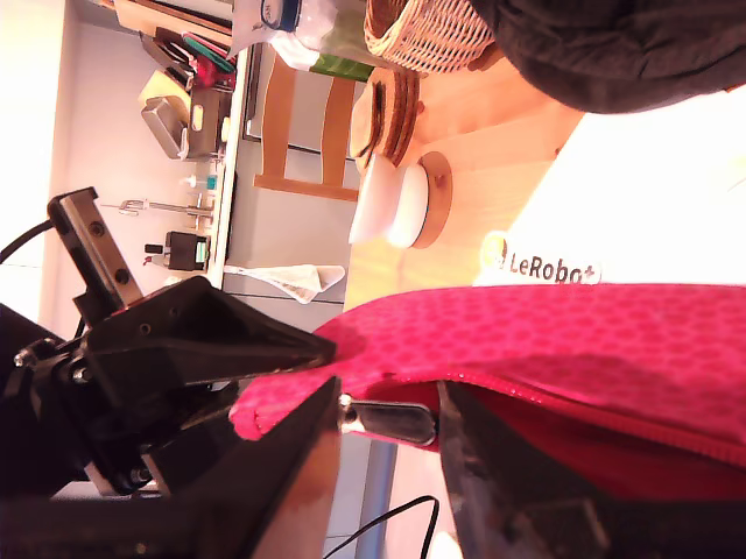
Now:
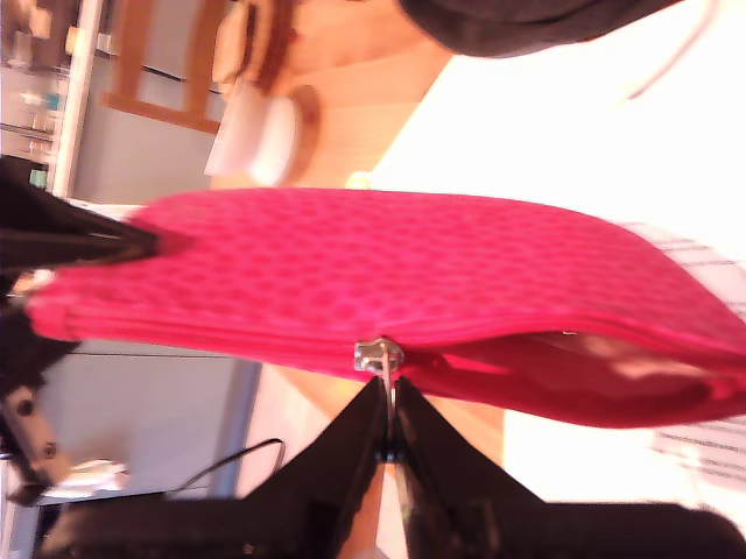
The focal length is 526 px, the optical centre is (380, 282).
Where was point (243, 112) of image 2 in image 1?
[377, 183]
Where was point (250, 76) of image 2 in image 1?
[382, 149]
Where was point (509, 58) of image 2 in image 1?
[644, 112]
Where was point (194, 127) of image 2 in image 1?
[332, 196]
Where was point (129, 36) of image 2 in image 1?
[276, 125]
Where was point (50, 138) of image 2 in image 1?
[211, 214]
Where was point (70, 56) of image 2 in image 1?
[225, 143]
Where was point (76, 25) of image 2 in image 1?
[229, 115]
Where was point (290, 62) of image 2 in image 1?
[418, 132]
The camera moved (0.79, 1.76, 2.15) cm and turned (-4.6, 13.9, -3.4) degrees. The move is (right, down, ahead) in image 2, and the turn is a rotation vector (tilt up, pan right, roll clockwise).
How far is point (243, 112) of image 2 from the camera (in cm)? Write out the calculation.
In image 1: (377, 183)
Lens distortion: small
Without the rotation = (377, 183) rotated by (4.6, -13.9, 3.4) degrees = (253, 131)
Disparity in y = 131 - 112 = 19 px
Pixels from centre = 131 - 282 = -151 px
Depth = (focal length * move down - pixels from centre * move ahead) / disparity = (526 * 1.76 - (-151) * 2.15) / 19 = (925.76 - (-324.65)) / 19 = 1250.41 / 19 = 65.8 cm
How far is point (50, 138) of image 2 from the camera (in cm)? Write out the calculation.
In image 1: (211, 214)
Lens distortion: small
Without the rotation = (211, 214) rotated by (4.6, -13.9, 3.4) degrees = (57, 144)
Disparity in x = 57 - 50 = 7 px, too small to triangulate
Depth by eye ≈ 200.8 cm
